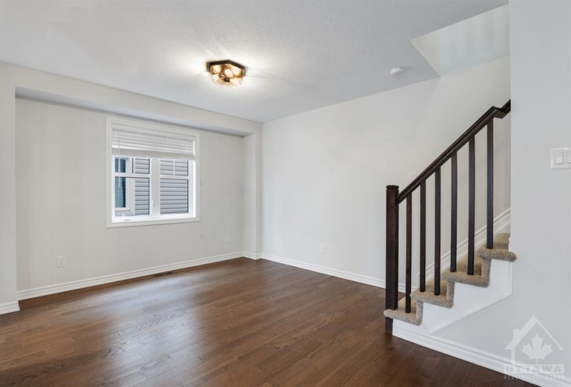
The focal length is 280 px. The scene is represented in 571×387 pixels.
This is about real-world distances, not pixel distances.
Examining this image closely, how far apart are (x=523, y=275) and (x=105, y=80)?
410cm

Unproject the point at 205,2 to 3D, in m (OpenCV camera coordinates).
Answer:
(-0.52, -1.26, 1.83)

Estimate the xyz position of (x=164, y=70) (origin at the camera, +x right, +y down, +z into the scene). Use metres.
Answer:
(-1.23, -1.25, 2.83)

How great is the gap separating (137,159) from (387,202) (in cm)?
344

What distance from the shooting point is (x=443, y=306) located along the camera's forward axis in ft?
6.53

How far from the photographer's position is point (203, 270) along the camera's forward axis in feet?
13.8

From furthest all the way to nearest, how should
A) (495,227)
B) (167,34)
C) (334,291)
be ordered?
(334,291)
(495,227)
(167,34)

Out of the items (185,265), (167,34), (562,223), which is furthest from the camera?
(185,265)

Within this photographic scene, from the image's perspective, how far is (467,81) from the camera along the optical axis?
2816mm

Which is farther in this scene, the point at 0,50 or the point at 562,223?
the point at 0,50

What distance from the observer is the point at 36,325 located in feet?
8.03

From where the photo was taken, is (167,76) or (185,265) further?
(185,265)

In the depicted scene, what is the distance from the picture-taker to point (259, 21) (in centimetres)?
203

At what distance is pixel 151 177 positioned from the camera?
4.10 metres

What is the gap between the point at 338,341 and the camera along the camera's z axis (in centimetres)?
219

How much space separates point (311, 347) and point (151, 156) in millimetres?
3342

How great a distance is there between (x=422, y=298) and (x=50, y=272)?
12.8 ft

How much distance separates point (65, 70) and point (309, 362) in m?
3.51

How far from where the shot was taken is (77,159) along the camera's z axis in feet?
11.1

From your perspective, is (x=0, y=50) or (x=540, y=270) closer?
(x=540, y=270)

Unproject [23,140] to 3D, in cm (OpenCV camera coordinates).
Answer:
(-285, -58, 304)

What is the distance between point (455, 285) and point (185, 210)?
12.6ft

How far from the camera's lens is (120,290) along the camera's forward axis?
10.9 feet
